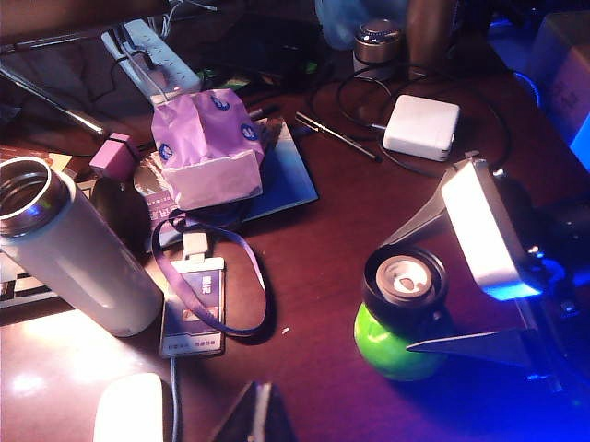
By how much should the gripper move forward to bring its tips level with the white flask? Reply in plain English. The approach-axis offset between the TCP and the white flask is 18.2 centimeters.
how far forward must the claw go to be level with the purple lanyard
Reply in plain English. The fingertips would come level with the purple lanyard after a forward move of 28.3 centimeters.
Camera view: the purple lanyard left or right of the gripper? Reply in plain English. For alignment with the purple lanyard, the direction of travel is left.
